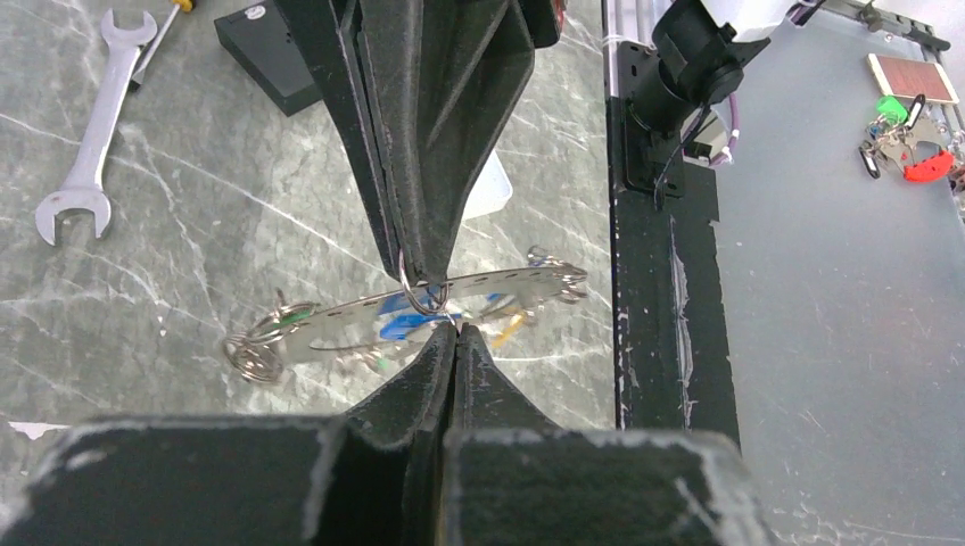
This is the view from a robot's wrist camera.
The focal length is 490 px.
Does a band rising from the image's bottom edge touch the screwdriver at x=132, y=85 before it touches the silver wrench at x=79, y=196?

no

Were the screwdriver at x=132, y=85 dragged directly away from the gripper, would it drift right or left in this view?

left

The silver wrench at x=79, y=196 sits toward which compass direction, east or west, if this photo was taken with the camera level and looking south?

east

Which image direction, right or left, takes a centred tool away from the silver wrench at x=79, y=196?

right

